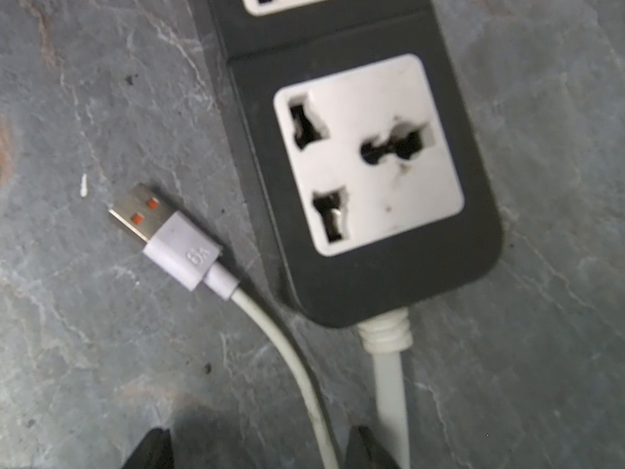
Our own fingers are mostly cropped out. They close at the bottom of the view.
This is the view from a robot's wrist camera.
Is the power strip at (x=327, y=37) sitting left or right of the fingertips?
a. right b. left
a.
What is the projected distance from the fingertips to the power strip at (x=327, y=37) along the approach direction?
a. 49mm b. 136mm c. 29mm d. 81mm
c.
